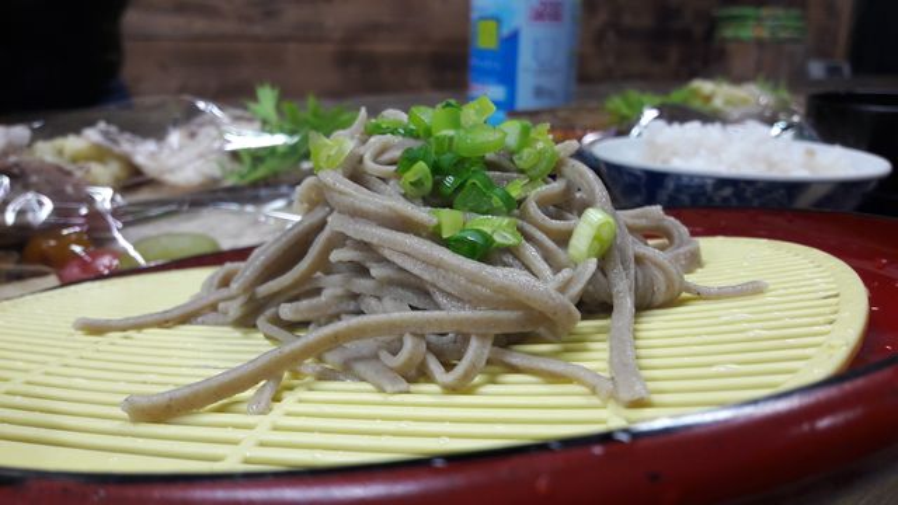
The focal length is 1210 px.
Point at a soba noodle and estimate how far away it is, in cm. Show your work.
Pixel: (428, 285)
Endpoints: (75, 324), (759, 285)
Apparent size = sqrt((759 - 75)^2 + (324 - 285)^2) = 685 px
True size ≈ 19.3 cm
Depth = focal length * true size / apparent size = 1210 * 19.3 / 685 = 34.1 cm
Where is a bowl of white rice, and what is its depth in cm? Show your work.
Pixel: (731, 169)
Endpoints: (588, 155), (886, 174)
Apparent size = sqrt((886 - 588)^2 + (174 - 155)^2) = 299 px
True size ≈ 12.5 cm
Depth = focal length * true size / apparent size = 1210 * 12.5 / 299 = 50.6 cm
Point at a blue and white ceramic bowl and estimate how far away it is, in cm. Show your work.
Pixel: (730, 185)
Endpoints: (584, 157), (887, 174)
Apparent size = sqrt((887 - 584)^2 + (174 - 157)^2) = 303 px
True size ≈ 12.1 cm
Depth = focal length * true size / apparent size = 1210 * 12.1 / 303 = 48.3 cm
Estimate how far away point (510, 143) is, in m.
0.361
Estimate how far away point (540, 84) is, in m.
0.698
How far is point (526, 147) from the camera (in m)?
0.362
